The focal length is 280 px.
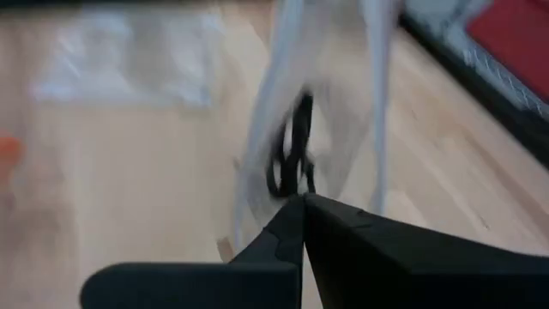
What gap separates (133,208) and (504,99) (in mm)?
428

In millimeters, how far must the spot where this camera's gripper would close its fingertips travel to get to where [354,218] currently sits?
36

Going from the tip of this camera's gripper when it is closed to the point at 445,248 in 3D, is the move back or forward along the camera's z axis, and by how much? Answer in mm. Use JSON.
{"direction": "back", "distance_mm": 58}

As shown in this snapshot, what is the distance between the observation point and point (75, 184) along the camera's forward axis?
21.7 centimetres

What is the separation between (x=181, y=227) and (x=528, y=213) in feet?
1.076

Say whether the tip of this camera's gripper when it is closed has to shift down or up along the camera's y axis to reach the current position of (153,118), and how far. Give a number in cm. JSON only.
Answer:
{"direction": "up", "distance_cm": 5.4}

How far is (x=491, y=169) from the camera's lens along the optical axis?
29.7 cm

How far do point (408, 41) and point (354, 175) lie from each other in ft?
0.888

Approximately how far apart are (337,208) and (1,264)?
0.741 ft

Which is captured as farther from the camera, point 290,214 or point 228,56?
point 228,56

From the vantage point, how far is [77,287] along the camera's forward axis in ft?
0.588

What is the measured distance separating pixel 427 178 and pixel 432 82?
15.9 centimetres

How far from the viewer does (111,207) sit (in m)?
0.211

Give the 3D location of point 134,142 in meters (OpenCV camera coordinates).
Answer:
(-0.125, -0.012, 0.245)

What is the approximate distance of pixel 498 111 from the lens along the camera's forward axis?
1.111ft

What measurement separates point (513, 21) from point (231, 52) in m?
1.225

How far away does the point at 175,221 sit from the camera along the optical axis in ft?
0.699

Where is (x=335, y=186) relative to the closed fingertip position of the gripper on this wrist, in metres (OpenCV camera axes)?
(0.044, 0.009, 0.144)

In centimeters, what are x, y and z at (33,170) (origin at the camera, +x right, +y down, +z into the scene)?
(-19.1, 1.1, 21.7)

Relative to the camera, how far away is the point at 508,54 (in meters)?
1.037

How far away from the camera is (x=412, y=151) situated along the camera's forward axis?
0.292m

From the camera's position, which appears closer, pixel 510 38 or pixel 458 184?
pixel 458 184

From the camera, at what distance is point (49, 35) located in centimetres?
30.0

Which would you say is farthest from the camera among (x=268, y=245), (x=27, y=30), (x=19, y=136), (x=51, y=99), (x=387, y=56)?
(x=387, y=56)

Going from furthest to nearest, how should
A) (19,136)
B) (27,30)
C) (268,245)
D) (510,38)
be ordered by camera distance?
(510,38) > (27,30) > (19,136) > (268,245)

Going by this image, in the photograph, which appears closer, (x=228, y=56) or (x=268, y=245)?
(x=268, y=245)

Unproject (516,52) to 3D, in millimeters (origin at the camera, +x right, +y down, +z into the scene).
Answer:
(891, -381, 1016)
